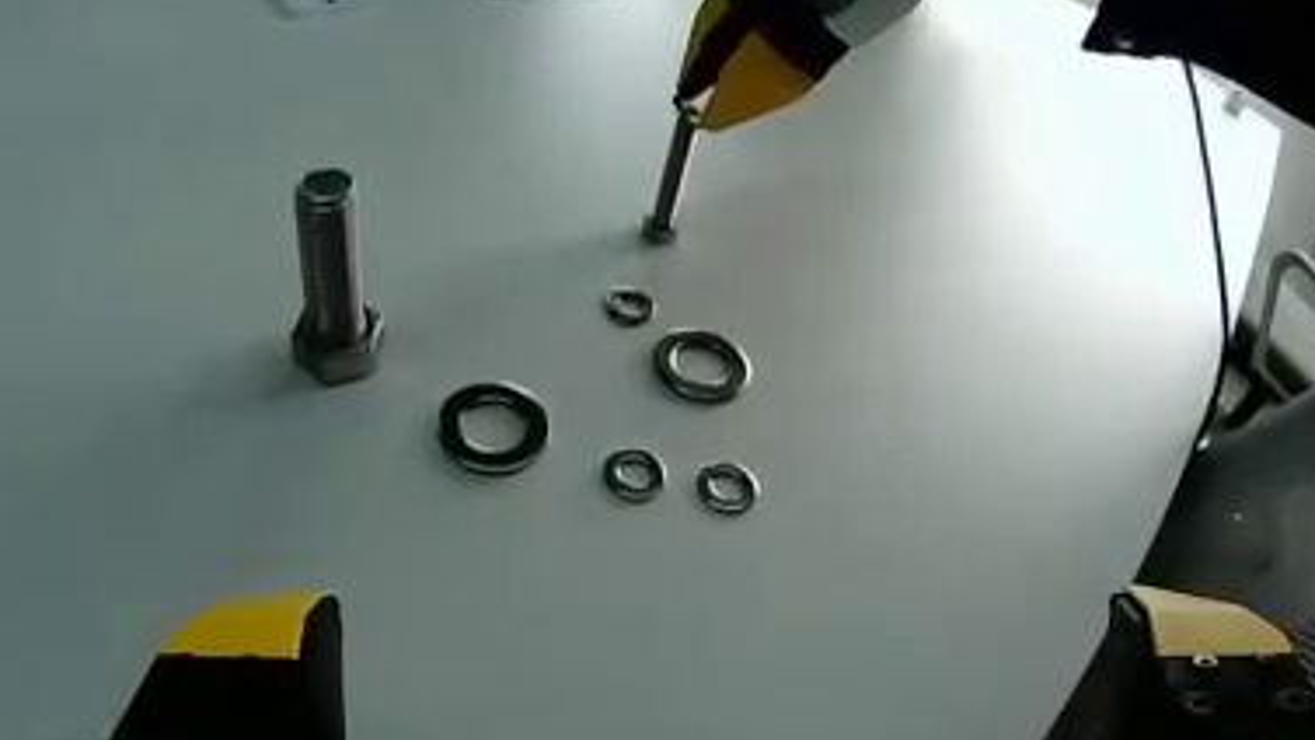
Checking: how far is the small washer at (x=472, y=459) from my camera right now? It's roughly 20.8 cm from the lens.
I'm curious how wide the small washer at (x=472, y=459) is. Somewhere near 3.5 cm.
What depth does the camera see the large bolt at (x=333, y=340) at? 21.2 cm.
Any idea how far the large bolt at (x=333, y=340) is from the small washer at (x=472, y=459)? About 5.9 cm.
